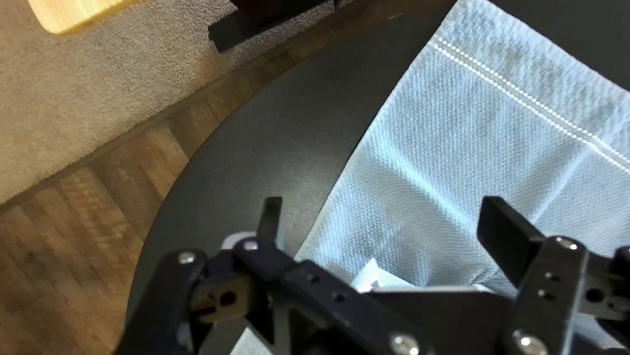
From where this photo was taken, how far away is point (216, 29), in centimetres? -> I'd estimate 106.0 centimetres.
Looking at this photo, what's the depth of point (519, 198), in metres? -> About 0.414 metres from the camera.
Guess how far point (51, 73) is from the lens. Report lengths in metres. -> I'd say 1.159 metres.
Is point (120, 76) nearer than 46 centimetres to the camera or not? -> No.
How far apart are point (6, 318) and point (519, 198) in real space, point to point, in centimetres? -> approx 176.4 centimetres
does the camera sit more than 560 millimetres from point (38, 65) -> Yes.
